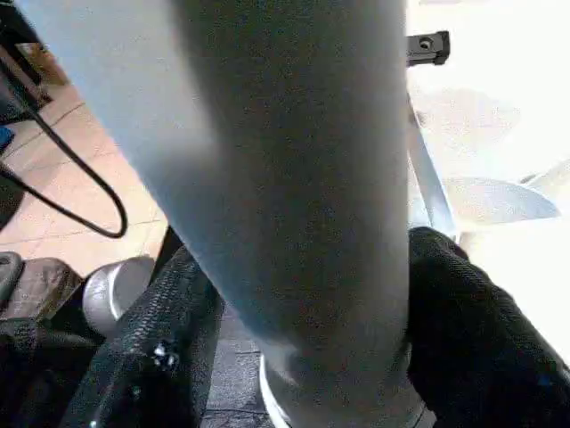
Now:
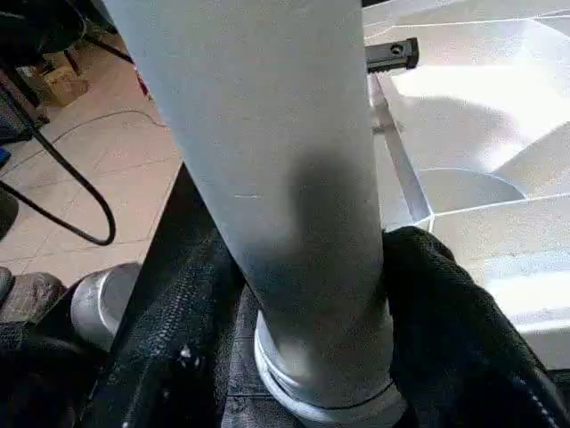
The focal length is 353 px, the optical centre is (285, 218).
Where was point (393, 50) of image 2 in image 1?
[421, 43]
